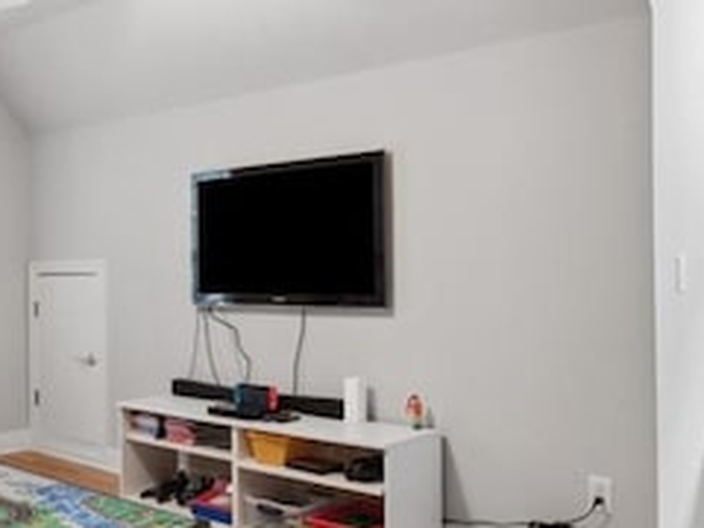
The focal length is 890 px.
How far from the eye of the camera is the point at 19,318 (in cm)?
542

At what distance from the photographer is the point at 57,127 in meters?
5.29

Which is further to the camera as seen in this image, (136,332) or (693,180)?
(136,332)

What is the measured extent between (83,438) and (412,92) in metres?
2.83

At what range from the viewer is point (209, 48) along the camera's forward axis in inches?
169

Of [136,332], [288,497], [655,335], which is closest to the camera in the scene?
[655,335]

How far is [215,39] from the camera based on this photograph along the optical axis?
4239 mm

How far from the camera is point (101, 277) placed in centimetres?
507

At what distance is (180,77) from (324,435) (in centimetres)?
202

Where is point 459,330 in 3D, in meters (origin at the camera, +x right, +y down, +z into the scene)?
(0.40, 0.27, 3.85)

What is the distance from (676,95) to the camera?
361 cm

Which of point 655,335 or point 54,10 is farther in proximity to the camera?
point 54,10

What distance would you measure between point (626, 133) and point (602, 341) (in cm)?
75

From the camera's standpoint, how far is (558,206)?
3.62 meters

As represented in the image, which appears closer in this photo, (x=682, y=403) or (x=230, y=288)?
(x=682, y=403)

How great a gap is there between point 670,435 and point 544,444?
1.38 feet

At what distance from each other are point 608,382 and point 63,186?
335 centimetres

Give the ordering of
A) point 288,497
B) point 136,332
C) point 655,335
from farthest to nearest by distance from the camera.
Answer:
1. point 136,332
2. point 288,497
3. point 655,335

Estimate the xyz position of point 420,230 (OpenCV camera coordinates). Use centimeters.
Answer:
(26, -14, 394)

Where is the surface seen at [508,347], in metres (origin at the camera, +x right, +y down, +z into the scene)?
(0.58, 0.33, 3.73)

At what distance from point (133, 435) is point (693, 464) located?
240 cm

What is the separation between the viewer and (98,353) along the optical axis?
16.7 ft

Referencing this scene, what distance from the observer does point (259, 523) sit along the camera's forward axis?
3937 mm
